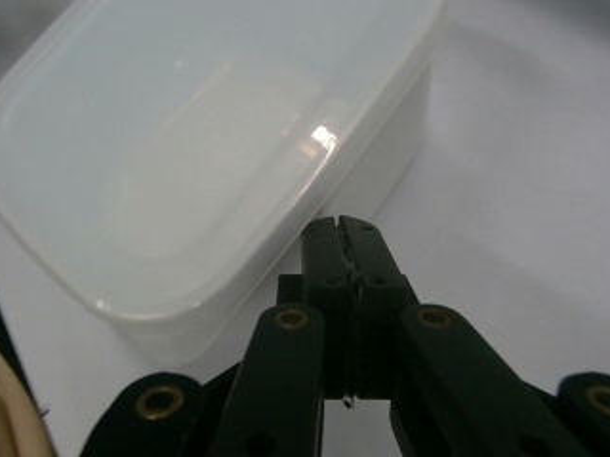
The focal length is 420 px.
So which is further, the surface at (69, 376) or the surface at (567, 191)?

The surface at (69, 376)

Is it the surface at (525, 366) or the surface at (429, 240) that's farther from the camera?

The surface at (429, 240)

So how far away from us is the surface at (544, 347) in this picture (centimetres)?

12.5 cm

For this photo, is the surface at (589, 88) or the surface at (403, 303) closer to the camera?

The surface at (403, 303)

